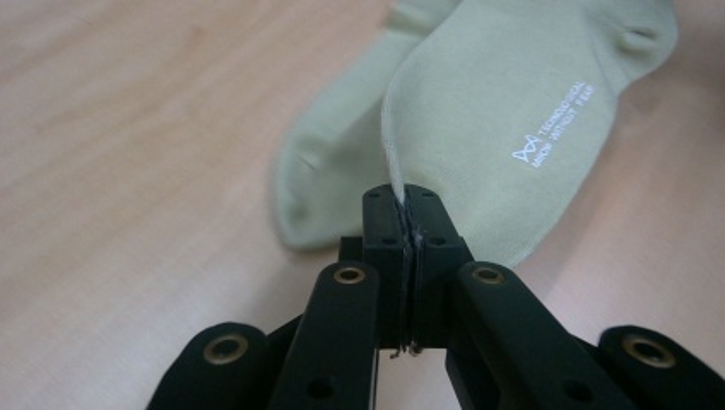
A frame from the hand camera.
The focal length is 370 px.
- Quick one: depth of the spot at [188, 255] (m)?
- 0.155 meters
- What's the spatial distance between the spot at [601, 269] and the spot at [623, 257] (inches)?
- 0.5 inches
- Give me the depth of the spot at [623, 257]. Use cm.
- 16.3 centimeters
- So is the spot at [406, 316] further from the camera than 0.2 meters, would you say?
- nope
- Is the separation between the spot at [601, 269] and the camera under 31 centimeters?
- yep
